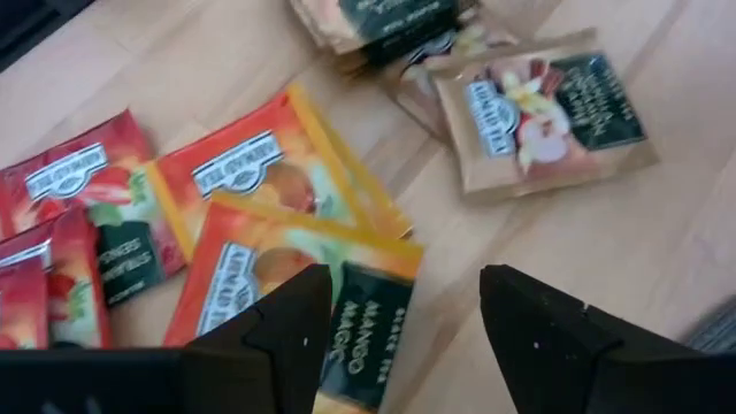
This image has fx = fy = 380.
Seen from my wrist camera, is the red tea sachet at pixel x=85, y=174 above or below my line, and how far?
1.8 centimeters up
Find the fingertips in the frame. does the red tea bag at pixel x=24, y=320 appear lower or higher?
lower
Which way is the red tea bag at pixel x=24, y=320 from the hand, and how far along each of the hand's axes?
12.5 centimeters left / 2.2 centimeters down / 0.6 centimeters forward
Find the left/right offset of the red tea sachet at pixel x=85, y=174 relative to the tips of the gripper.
12.0 centimeters left
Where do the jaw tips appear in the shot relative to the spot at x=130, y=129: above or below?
below
